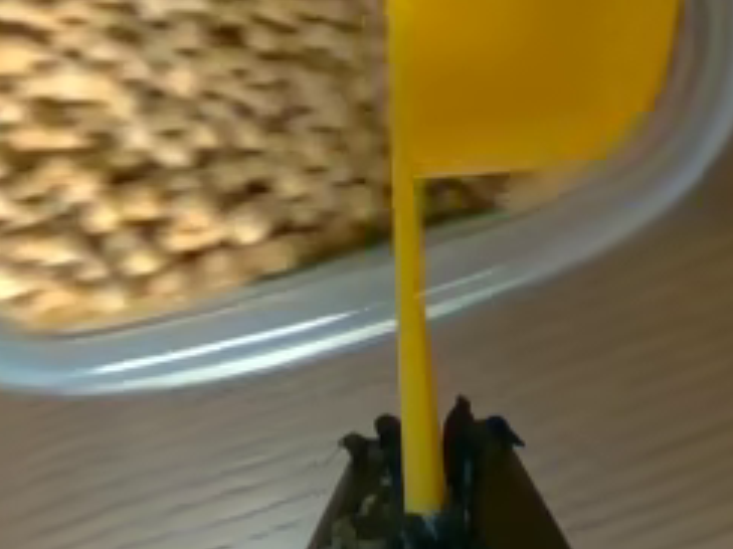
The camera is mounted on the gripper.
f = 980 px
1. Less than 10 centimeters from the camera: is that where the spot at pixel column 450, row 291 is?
no
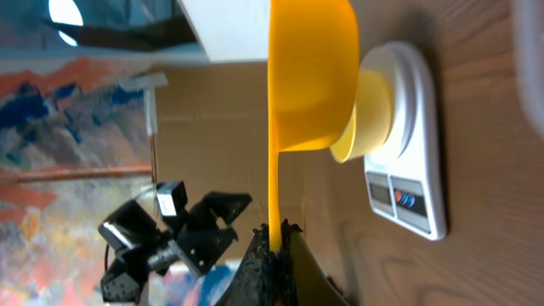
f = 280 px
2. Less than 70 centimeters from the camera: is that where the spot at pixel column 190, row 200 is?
no
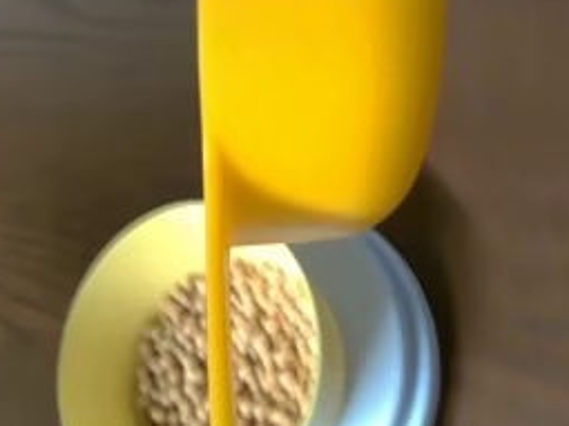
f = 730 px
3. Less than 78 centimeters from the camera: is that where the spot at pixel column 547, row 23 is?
yes
